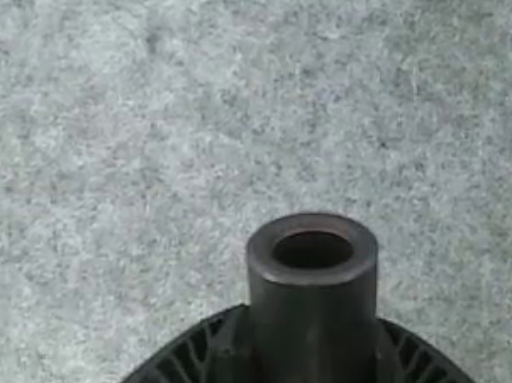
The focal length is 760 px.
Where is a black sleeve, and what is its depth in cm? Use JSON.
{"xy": [312, 312], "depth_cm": 11.3}
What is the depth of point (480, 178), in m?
0.231
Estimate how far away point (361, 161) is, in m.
0.237
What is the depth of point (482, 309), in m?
0.230
